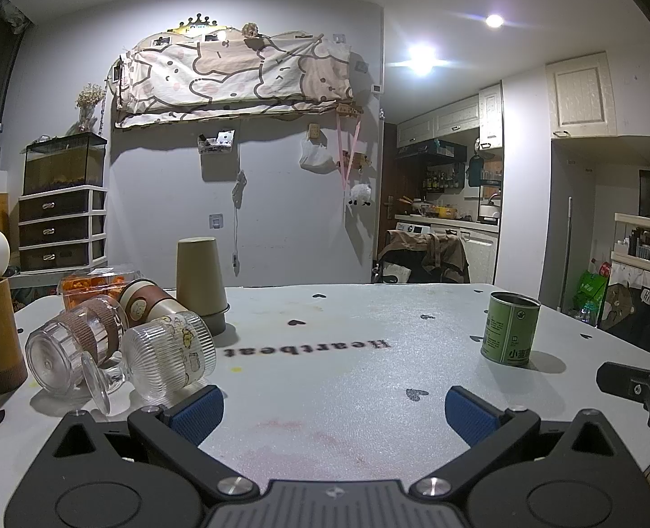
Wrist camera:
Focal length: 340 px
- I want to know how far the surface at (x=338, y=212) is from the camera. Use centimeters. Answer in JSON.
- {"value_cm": 135}
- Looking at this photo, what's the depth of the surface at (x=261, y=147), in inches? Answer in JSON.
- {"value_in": 49}
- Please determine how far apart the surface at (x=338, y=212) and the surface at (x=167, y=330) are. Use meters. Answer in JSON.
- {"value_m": 1.13}
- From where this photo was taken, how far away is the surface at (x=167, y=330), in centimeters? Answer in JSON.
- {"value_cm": 27}
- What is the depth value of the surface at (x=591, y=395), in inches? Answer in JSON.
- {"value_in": 11}
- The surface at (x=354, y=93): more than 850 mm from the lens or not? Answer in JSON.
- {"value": true}
